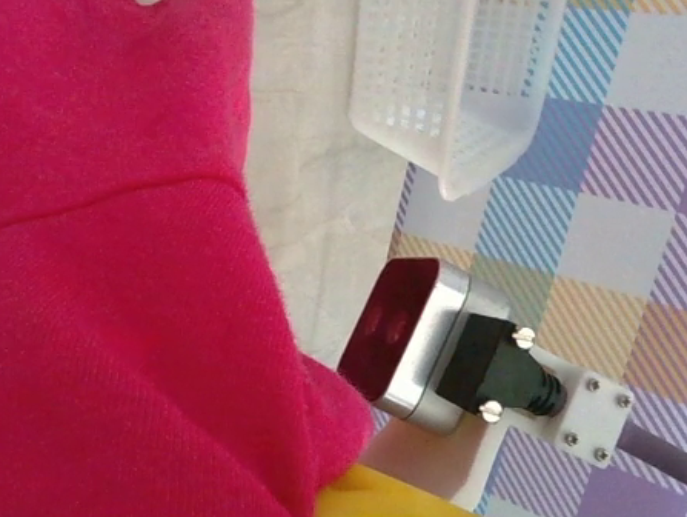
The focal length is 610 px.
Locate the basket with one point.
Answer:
[466, 25]

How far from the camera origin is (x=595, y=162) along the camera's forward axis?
0.626 meters

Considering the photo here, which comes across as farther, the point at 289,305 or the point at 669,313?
the point at 669,313

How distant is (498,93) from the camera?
25.13 inches

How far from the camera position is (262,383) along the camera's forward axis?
3.01 inches

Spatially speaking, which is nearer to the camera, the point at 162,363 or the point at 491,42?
the point at 162,363

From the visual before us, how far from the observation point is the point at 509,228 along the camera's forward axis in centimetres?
67.0

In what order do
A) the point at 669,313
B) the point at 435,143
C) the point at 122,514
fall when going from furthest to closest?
1. the point at 669,313
2. the point at 435,143
3. the point at 122,514

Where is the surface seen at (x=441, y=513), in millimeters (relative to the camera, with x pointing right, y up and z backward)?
(11, -30, -72)

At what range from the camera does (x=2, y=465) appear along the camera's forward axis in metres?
0.066

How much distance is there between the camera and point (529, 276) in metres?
0.664

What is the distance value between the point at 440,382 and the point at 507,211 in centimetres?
53.6

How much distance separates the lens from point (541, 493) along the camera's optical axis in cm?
68.0

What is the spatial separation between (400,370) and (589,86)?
550 millimetres

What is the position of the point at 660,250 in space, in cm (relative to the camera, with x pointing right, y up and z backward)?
(30.3, 0.8, -60.7)

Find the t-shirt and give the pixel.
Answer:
(37, 273)

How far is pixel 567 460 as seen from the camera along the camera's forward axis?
0.664 meters

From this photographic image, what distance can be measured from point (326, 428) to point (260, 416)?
0.035ft

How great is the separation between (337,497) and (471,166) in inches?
18.58
